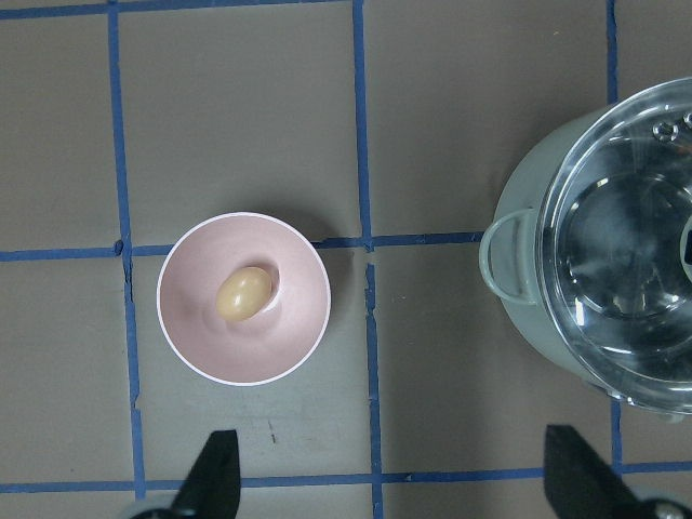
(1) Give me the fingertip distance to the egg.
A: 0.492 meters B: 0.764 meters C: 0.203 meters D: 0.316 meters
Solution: D
